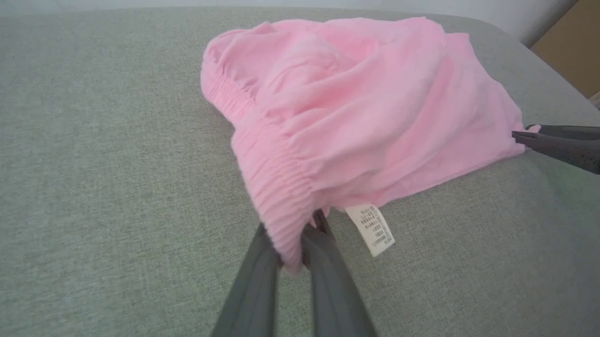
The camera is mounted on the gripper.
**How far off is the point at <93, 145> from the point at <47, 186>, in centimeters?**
3.4 centimetres or so.

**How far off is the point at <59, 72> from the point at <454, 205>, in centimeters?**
32.9 centimetres or so.

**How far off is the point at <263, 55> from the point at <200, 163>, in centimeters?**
8.2 centimetres or so.

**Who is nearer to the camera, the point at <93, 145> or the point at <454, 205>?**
It looks like the point at <93, 145> is nearer.

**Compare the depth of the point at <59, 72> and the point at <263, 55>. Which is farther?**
Farther: the point at <59, 72>

